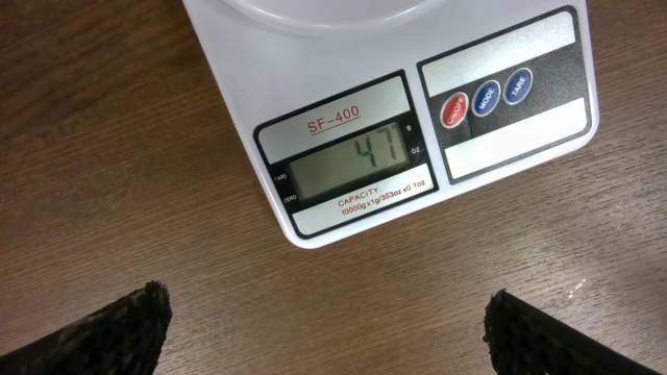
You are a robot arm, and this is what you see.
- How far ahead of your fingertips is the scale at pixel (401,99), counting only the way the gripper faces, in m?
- 0.076 metres
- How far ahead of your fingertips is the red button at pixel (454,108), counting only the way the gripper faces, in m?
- 0.077 metres
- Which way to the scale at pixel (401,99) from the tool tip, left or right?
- Right
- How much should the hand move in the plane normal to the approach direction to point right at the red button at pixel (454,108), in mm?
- Right 53 millimetres / up 39 millimetres
